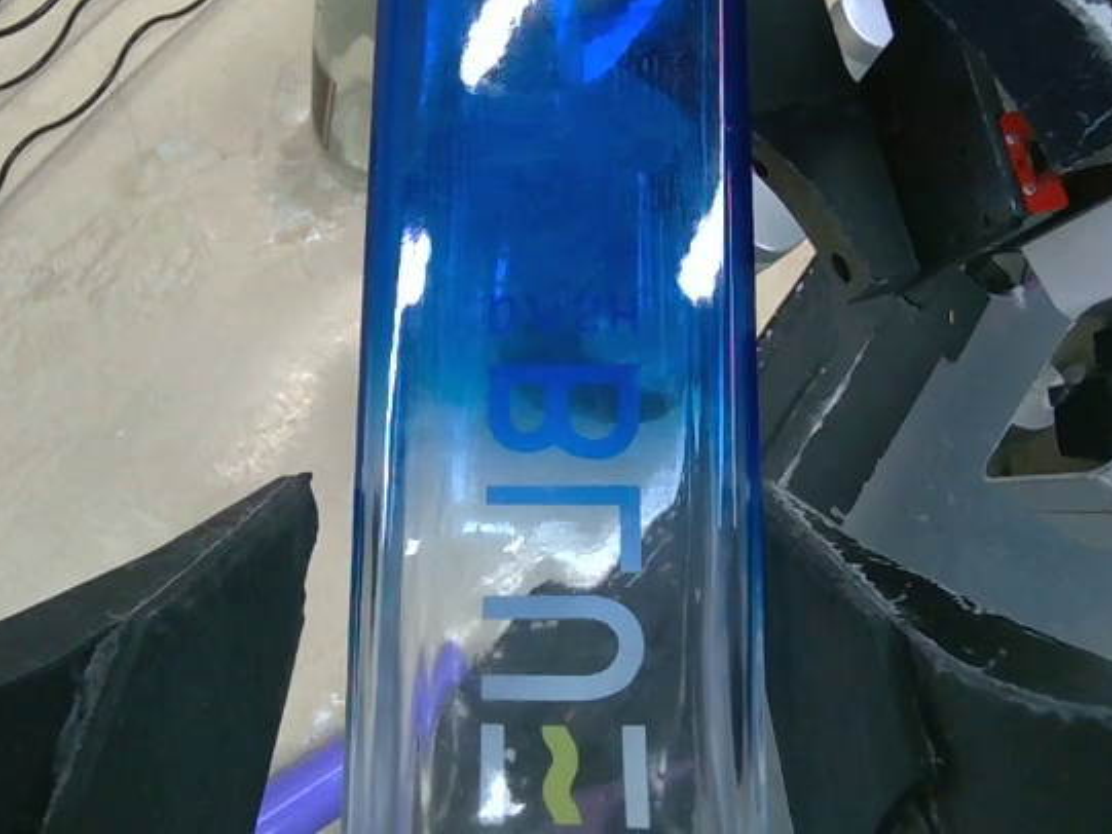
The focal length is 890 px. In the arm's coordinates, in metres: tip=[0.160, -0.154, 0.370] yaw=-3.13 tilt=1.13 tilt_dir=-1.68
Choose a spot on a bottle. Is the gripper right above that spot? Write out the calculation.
Bottle: at (556, 524)
Going straight down, the gripper lands at: (525, 493)
Offset right in the image: about -0.003 m
Offset up in the image: about -0.007 m
Image right, in the arm's axes = (cos(yaw), sin(yaw)) = (cos(-3.13), sin(-3.13)) = (-1.000, -0.012)
Image up, in the arm's axes = (-sin(yaw), cos(yaw)) = (0.012, -1.000)
Move = offset right * image right + offset up * image up = -0.003 * (-1.000, -0.012) + (-0.007) * (0.012, -1.000) = (0.003, 0.007) m
Target = tip + move = (0.160, -0.154) + (0.003, 0.007) = (0.163, -0.147) m
Distance to move = sqrt(0.003^2 + 0.007^2) = 0.008 m
Lined up (within 0.02 m)? 0.008 < 0.02, so yes
